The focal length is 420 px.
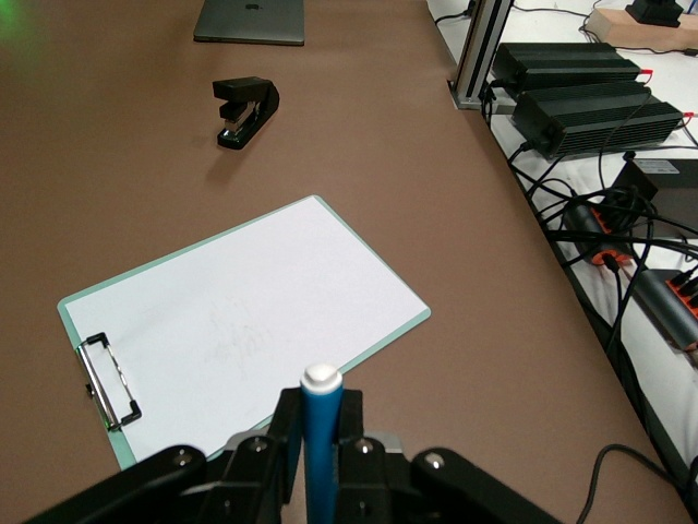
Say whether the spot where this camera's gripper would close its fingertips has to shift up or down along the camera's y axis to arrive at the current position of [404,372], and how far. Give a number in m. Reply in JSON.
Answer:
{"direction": "down", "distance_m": 0.044}

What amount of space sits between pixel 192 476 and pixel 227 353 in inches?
11.83

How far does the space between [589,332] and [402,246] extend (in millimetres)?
224

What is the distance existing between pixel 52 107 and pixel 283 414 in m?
0.699

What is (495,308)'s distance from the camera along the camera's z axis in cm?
46.1

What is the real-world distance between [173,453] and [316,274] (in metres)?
0.358

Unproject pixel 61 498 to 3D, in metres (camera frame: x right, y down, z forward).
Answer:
(-0.214, 0.173, 0.309)

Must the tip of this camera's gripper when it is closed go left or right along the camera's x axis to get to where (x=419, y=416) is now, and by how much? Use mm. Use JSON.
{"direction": "right", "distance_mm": 71}

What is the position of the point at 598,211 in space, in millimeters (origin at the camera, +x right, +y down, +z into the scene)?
(322, -69, 546)

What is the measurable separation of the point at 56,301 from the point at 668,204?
27.83 inches

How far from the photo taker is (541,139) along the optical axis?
26.15 inches

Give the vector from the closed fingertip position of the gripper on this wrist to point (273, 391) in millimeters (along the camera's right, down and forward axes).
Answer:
(-59, 54, 211)

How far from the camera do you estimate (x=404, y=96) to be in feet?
2.425

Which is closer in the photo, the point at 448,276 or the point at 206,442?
the point at 206,442

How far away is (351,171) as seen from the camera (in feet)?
1.934

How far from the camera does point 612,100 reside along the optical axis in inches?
27.31

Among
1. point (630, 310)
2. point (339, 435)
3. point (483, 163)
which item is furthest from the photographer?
point (483, 163)

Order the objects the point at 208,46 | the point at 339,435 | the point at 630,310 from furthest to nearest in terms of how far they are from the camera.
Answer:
the point at 208,46 → the point at 630,310 → the point at 339,435

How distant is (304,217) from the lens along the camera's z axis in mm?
521

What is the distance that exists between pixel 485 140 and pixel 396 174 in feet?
0.612

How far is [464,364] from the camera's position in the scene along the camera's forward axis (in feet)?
1.356

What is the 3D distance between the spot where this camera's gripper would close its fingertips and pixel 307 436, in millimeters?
14

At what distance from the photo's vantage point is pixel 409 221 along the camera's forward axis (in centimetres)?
53.6

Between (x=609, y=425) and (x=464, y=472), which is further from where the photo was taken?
(x=609, y=425)

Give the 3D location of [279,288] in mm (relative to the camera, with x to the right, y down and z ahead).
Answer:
(-76, 26, 447)

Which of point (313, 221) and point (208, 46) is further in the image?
point (208, 46)

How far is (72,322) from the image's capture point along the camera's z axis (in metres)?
0.401
